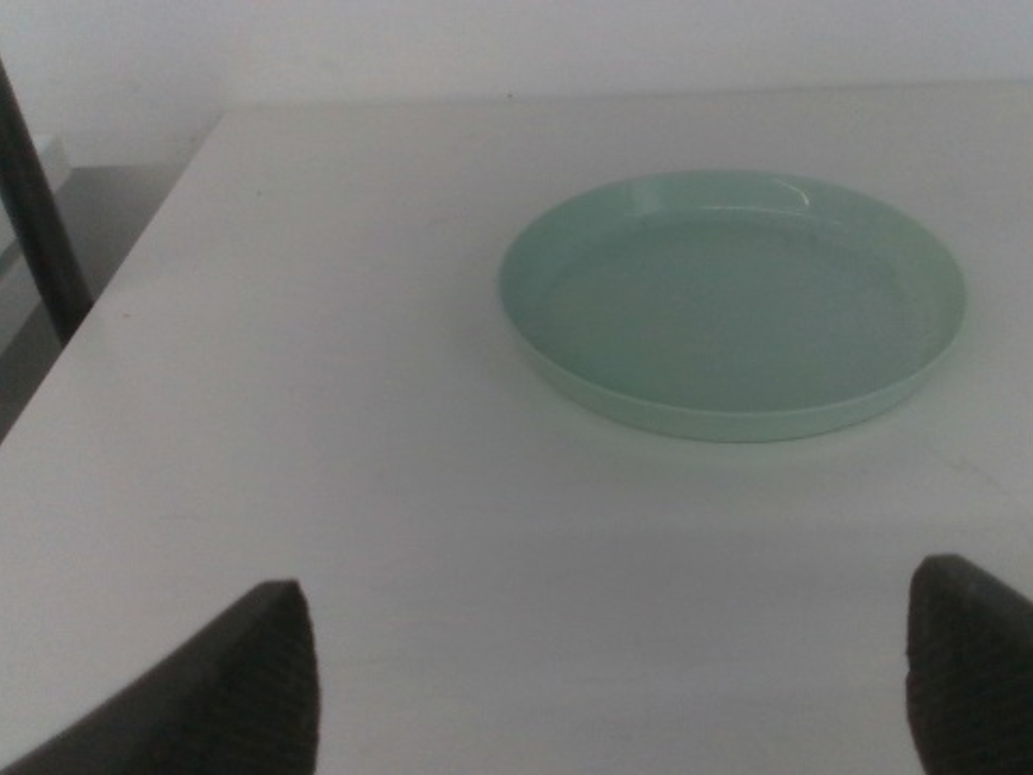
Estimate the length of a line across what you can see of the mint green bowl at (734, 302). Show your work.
Real span ≈ 18.4 cm
Edge pixels: (504, 306), (965, 306)
Apparent span = 965 - 504 = 461 px
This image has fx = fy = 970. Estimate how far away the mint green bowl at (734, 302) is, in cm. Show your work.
Depth = focal length * real span / apparent span = 970 * 18.4 / 461 = 38.7 cm
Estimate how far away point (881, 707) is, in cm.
25.8
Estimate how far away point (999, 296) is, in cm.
41.7
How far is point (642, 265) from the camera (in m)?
0.440
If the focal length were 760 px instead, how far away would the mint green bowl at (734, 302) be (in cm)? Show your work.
Depth = focal length * real span / apparent span = 760 * 18.4 / 461 = 30.3 cm
